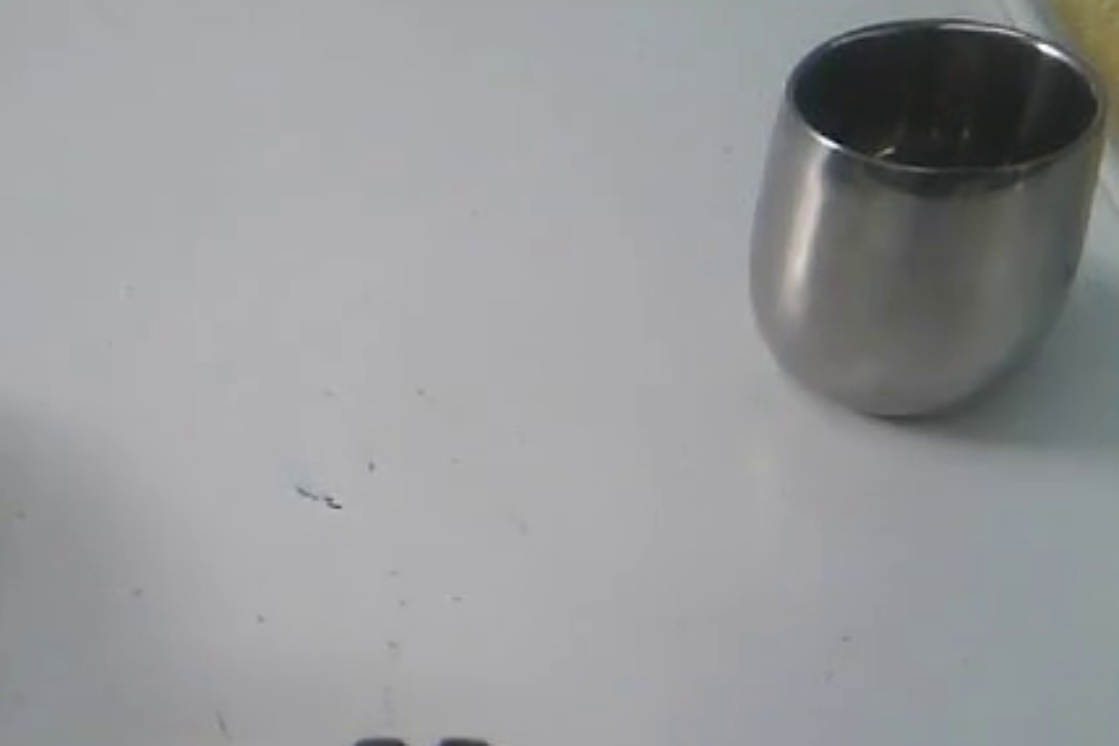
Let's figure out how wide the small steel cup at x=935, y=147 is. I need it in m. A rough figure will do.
0.07 metres

